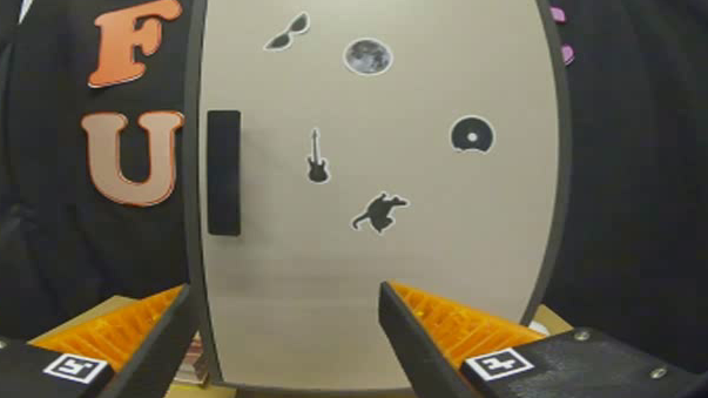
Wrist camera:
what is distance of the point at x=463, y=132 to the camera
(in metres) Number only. 0.339
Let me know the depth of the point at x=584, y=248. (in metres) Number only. 0.949
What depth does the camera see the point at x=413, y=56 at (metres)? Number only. 0.329
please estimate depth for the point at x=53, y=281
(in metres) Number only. 0.884
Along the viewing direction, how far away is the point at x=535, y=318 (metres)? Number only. 0.710
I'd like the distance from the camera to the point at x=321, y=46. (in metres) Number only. 0.325
